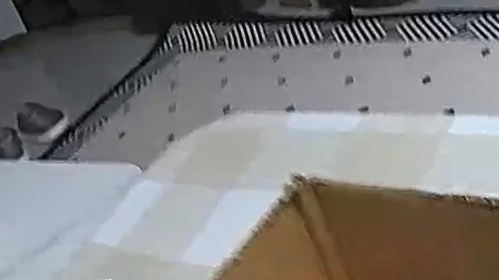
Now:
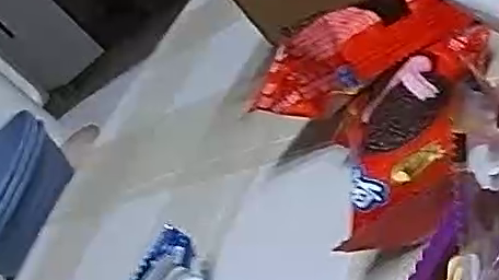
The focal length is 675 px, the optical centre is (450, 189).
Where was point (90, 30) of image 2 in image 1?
[18, 4]
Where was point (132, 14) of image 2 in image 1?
[62, 8]
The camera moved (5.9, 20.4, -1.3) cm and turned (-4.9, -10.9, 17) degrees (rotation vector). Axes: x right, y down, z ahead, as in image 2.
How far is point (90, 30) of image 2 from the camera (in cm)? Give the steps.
In image 1: (18, 4)
Lens distortion: too large to triangulate
Depth by eye ≈ 250.6 cm
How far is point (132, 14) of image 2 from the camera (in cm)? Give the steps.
In image 1: (62, 8)
Lens distortion: too large to triangulate
Depth by eye ≈ 237.8 cm
